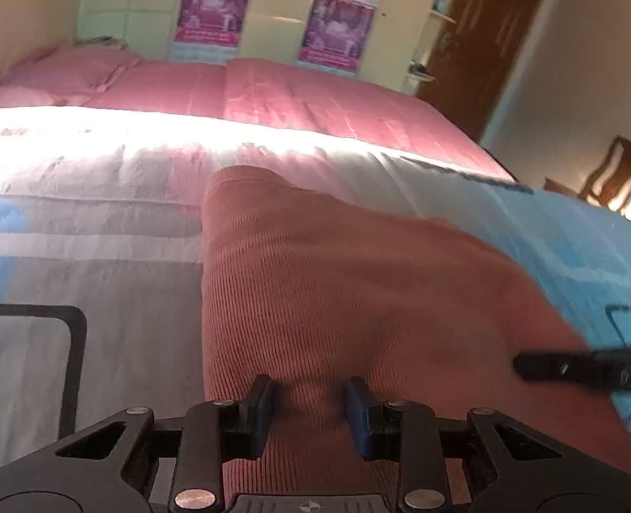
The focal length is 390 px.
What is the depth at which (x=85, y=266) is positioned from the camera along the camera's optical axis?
0.663ft

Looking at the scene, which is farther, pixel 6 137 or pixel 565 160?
pixel 565 160

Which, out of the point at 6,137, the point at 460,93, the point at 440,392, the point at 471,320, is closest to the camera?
the point at 440,392

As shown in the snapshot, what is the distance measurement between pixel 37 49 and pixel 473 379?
205.5 centimetres

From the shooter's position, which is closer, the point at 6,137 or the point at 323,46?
the point at 6,137

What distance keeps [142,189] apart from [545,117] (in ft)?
11.550

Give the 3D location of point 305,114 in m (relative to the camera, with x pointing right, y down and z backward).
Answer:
(-0.030, -0.444, -1.165)

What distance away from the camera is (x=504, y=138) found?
332.6cm

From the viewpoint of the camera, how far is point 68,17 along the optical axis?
5.096 feet

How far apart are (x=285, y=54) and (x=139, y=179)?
2307mm

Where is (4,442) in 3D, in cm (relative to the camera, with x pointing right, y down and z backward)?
(-13.5, 7.6, -11.4)

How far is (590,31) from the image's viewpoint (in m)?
2.215

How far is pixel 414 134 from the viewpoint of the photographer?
4.326 feet

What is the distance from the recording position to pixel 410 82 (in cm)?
277.0

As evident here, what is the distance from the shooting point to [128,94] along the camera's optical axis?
3.813 ft

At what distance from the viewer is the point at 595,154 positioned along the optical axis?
2351mm

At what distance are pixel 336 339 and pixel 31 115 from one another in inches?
16.66

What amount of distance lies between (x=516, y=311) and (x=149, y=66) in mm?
1787

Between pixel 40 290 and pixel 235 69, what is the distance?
1588 millimetres

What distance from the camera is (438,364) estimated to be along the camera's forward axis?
161 millimetres

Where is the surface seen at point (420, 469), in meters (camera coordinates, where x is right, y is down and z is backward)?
(0.021, 0.042, -0.067)

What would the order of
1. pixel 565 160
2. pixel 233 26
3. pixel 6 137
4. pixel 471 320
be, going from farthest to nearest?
pixel 565 160, pixel 233 26, pixel 6 137, pixel 471 320

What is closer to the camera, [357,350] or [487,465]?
[487,465]
